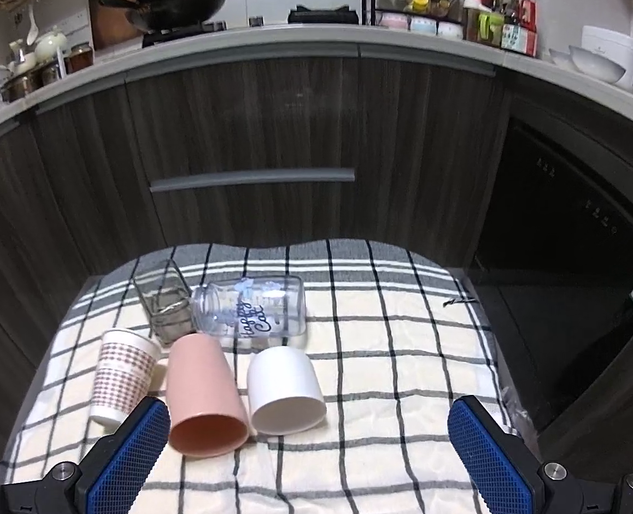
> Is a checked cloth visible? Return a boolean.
true
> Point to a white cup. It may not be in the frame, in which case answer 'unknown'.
(285,389)
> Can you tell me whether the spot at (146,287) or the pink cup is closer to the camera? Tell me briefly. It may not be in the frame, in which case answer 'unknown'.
The pink cup.
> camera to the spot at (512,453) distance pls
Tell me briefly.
The spot at (512,453) sits about 0.068 m away.
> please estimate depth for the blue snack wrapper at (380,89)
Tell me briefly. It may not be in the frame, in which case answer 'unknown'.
unknown
